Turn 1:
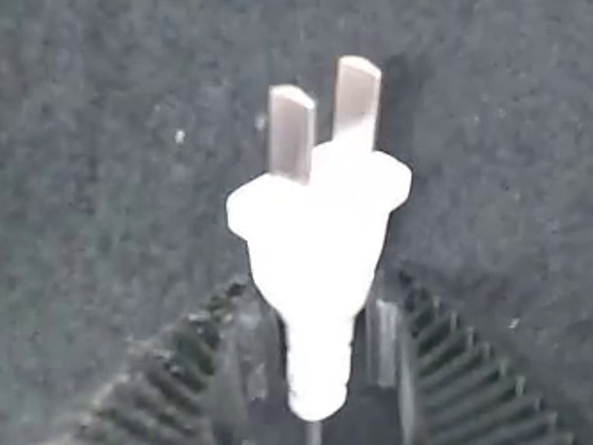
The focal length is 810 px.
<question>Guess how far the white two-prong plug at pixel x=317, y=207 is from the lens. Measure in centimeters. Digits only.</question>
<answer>10.6</answer>
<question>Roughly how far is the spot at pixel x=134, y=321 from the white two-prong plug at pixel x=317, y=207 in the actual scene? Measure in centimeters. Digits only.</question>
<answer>3.4</answer>
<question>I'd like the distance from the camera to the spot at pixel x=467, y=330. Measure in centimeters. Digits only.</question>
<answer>10.5</answer>
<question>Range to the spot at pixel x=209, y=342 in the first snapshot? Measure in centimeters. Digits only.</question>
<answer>10.7</answer>
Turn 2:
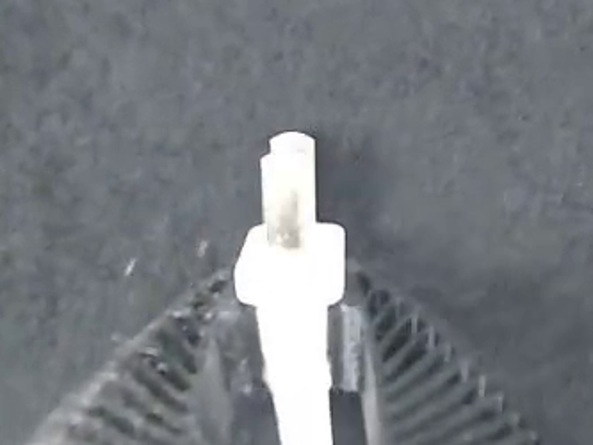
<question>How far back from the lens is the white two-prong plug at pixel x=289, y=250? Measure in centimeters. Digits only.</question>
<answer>11.1</answer>
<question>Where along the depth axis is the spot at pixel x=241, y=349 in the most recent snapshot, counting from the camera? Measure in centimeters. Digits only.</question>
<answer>11.1</answer>
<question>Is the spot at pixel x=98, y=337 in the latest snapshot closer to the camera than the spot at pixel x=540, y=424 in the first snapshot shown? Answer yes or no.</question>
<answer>No</answer>
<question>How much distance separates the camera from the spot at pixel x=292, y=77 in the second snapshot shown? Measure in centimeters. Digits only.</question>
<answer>11.8</answer>
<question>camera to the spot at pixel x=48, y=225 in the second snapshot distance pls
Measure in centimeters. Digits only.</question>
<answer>12.3</answer>
